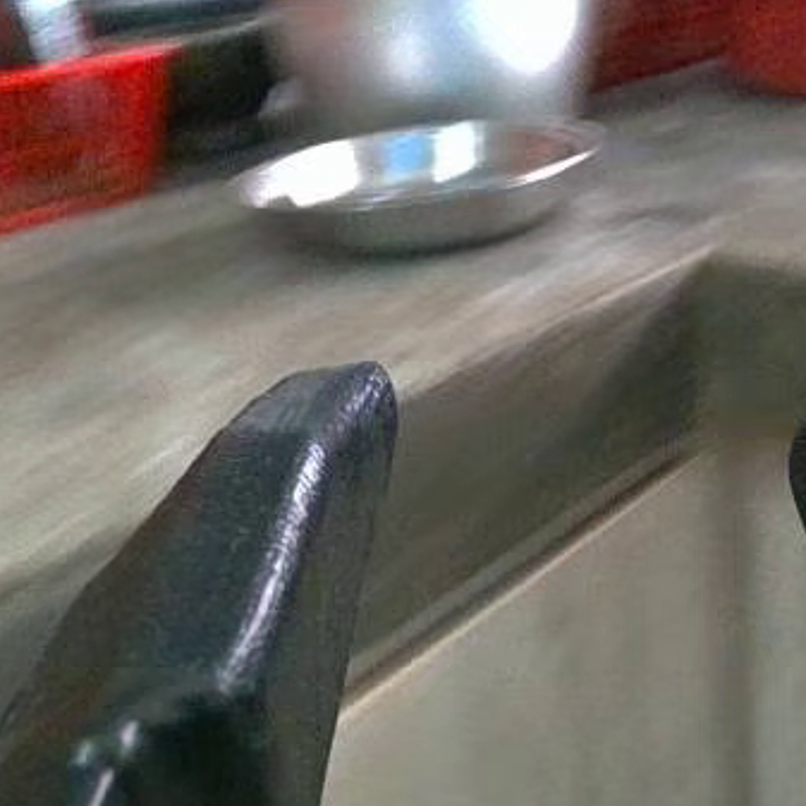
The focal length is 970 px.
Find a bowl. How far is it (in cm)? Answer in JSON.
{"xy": [496, 161], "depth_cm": 51.7}
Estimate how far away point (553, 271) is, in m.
0.393
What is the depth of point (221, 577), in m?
0.063
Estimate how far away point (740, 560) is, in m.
0.455
